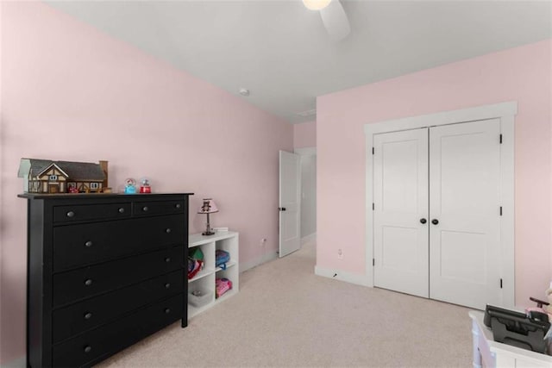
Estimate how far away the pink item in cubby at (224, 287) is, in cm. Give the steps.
Edges: (218, 278), (218, 298)
True span ~ 23.5 cm
Span in the image = 298 - 278 = 20 px
Focal length ~ 230 px
Distance = focal length * true span / span in the image = 230 * 23.5 / 20 = 270.2 cm
